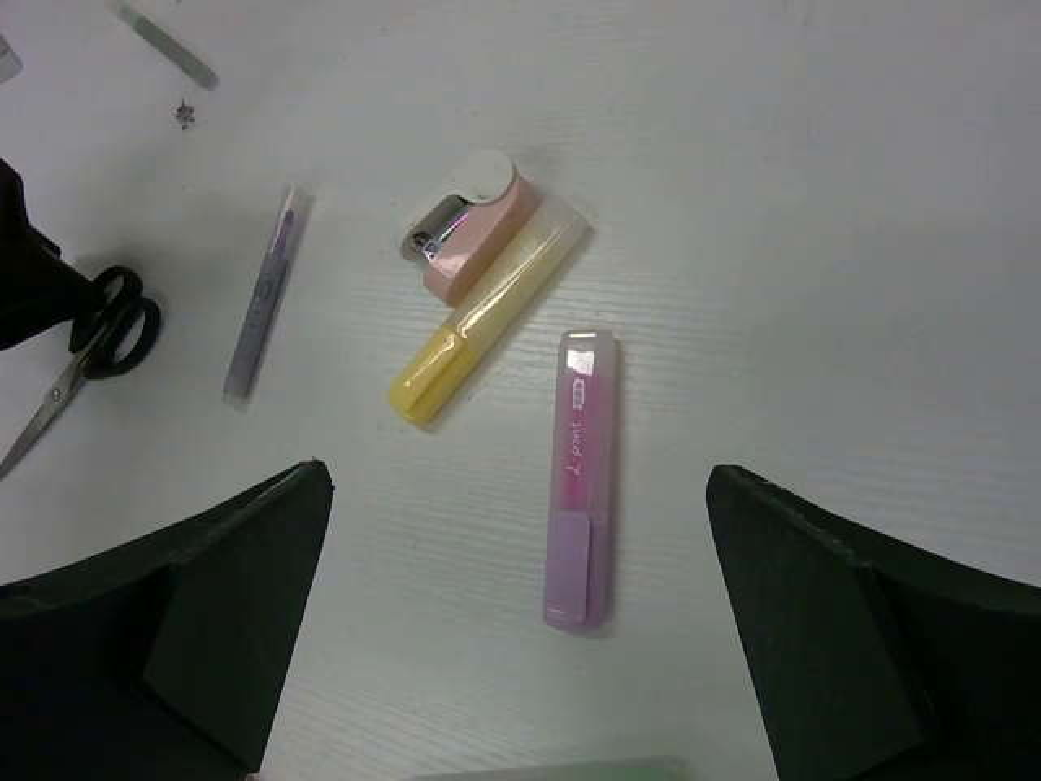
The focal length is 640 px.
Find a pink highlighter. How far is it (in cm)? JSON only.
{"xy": [588, 365], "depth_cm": 25.7}
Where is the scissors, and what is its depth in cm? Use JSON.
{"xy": [100, 334], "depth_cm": 36.1}
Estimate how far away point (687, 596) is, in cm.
23.7
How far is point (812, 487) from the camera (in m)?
0.23
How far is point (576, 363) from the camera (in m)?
0.26
